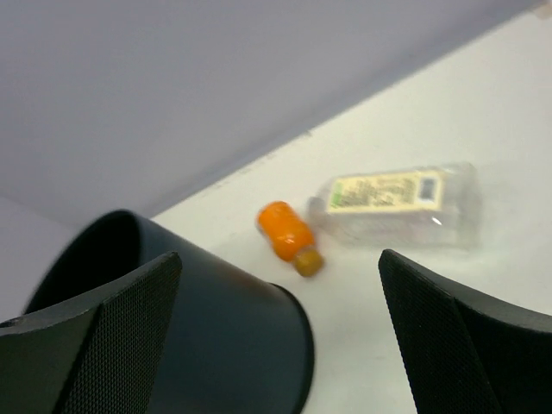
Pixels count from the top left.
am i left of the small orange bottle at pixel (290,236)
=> yep
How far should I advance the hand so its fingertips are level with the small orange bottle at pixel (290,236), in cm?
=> 20.0
